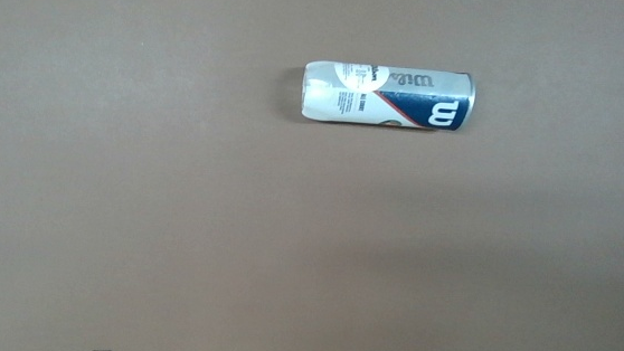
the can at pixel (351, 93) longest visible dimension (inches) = 9
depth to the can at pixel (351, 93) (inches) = 21
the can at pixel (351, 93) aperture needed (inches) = 3
